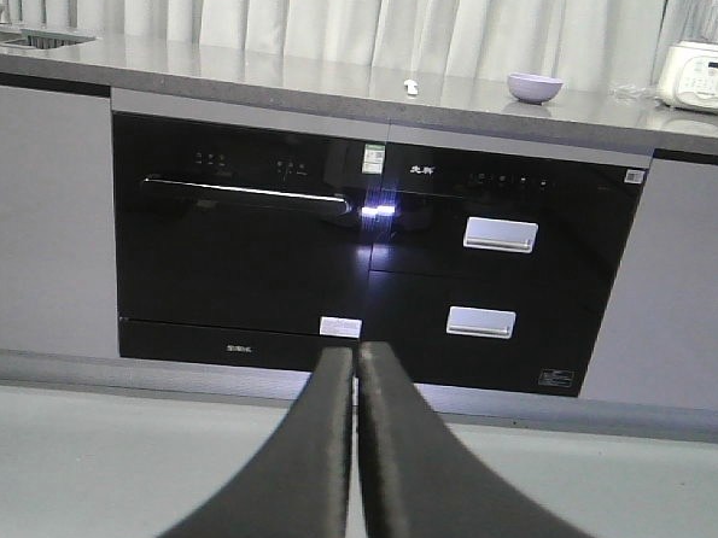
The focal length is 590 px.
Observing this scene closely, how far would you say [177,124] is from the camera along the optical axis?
1.263 meters

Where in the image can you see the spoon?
(412, 86)

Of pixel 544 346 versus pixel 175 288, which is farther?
pixel 544 346

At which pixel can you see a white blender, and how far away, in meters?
(704,54), 1.589 meters

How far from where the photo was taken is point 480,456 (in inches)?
59.71

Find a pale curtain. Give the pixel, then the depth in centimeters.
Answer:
(340, 9), 175.0 centimeters

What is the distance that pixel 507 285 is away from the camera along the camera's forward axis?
1458 millimetres

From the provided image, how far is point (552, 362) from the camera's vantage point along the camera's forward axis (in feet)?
5.116

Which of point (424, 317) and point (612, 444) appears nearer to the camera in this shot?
point (424, 317)

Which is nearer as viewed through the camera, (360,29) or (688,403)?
(688,403)

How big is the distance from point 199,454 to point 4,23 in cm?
127.5

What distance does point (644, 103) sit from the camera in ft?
5.673

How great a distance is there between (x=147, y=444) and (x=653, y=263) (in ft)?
4.043

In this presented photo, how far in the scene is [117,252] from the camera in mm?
1384

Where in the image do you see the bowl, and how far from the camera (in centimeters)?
[536, 86], 139.0 centimeters

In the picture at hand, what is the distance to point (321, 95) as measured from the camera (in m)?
1.237

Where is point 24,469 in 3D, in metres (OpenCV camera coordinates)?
(-0.692, 0.415, 1.287)

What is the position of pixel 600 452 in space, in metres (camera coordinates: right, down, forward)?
(0.605, 0.461, 1.576)

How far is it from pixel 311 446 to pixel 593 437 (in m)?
1.719

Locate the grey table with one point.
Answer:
(282, 76)

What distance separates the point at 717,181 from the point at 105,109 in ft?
4.326

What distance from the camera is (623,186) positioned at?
4.446ft
